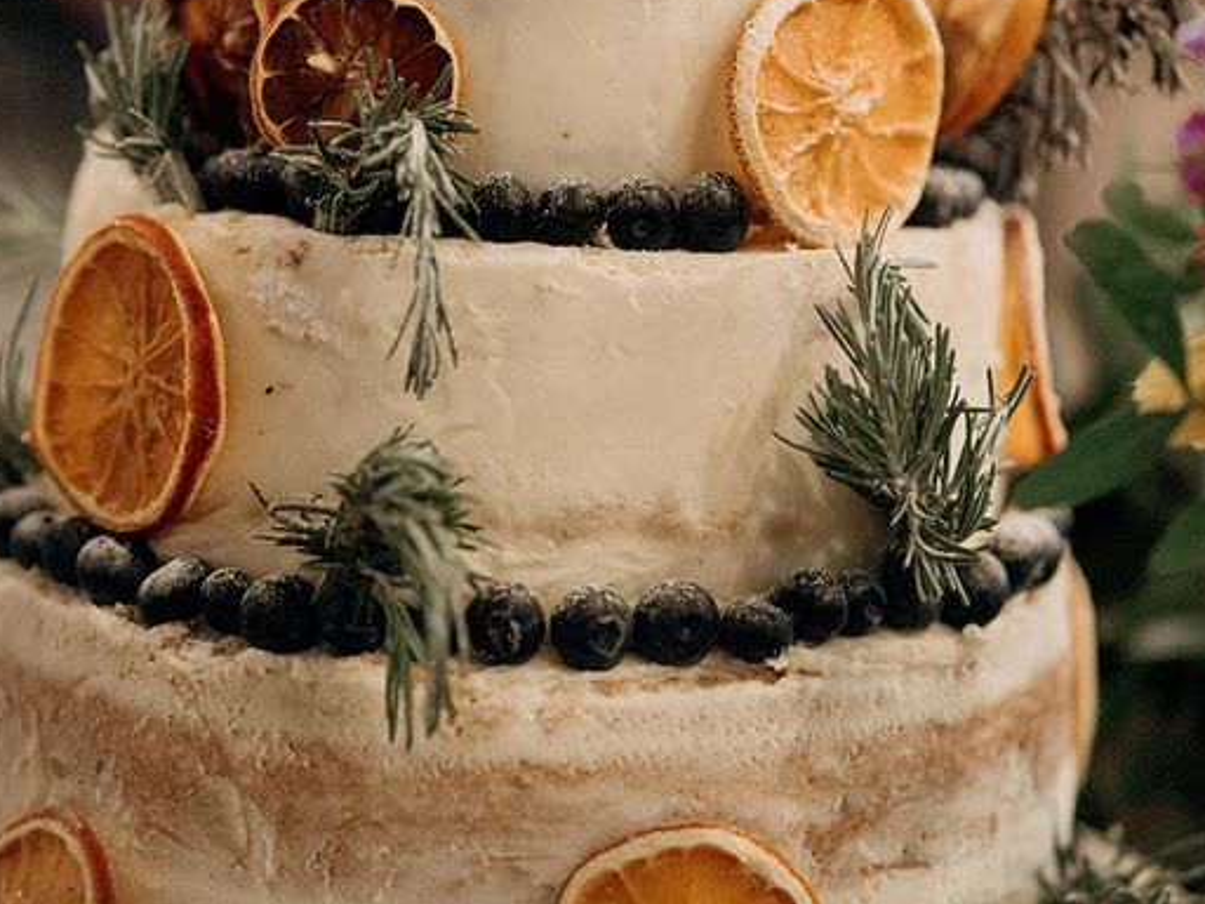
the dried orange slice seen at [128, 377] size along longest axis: 6.9 cm
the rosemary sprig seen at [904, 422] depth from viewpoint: 81.9 cm
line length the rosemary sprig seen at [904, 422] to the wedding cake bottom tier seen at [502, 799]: 11.9 cm
